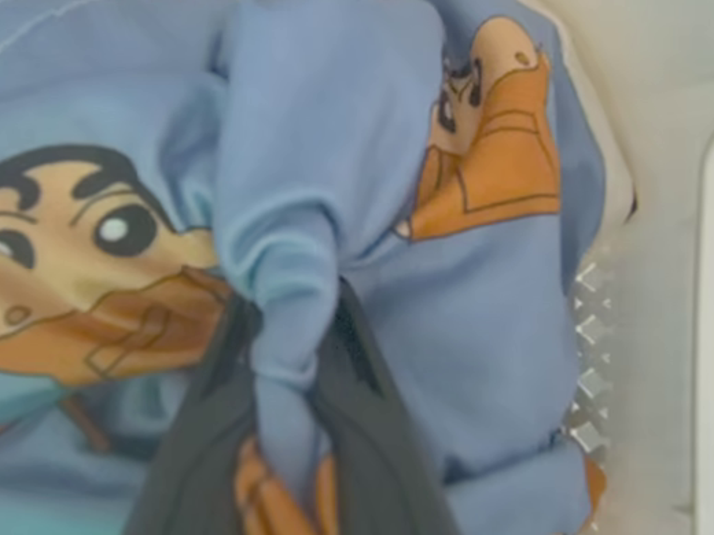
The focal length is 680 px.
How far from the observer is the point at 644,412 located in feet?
0.476

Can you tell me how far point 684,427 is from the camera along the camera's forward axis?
0.137 metres

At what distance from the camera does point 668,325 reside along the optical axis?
0.140 meters

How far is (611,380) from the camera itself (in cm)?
15.3

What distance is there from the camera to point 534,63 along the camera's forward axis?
111 mm

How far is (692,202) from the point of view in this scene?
132 millimetres

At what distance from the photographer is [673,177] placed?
13.4cm

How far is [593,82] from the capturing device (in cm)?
14.3
